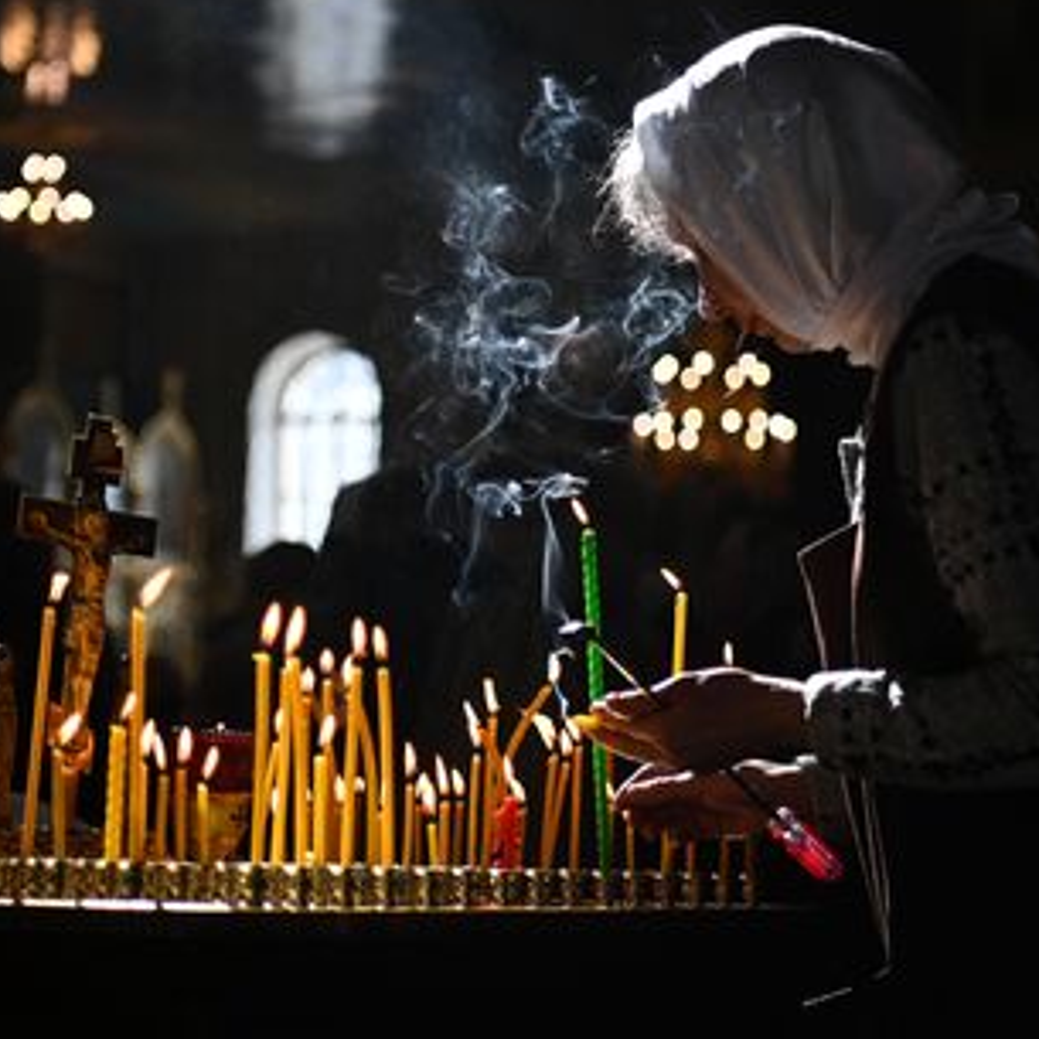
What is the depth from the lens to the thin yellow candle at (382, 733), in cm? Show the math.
Opposite edges: (380, 626), (391, 866)
Physical span across the view ~ 25.0 cm
Span in pixels = sqrt((391 - 380)**2 + (866 - 626)**2) = 240 px
Focal length ~ 2870 px
Distance from the camera = focal length * physical span / span in pixels = 2870 * 25.0 / 240 = 299.0 cm
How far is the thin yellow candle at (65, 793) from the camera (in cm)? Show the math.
Opposite edges: (74, 713), (55, 856)
Physical span across the view ~ 14.6 cm
Span in pixels = sqrt((74 - 55)**2 + (856 - 713)**2) = 144 px
Distance from the camera = focal length * physical span / span in pixels = 2870 * 14.6 / 144 = 291.0 cm
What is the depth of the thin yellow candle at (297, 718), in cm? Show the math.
Opposite edges: (292, 609), (299, 860)
Physical span across the view ~ 26.2 cm
Span in pixels = sqrt((299 - 292)**2 + (860 - 609)**2) = 251 px
Distance from the camera = focal length * physical span / span in pixels = 2870 * 26.2 / 251 = 299.6 cm
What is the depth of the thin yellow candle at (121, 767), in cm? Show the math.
Opposite edges: (128, 693), (121, 860)
Physical span across the view ~ 16.9 cm
Span in pixels = sqrt((128 - 121)**2 + (860 - 693)**2) = 167 px
Distance from the camera = focal length * physical span / span in pixels = 2870 * 16.9 / 167 = 290.4 cm
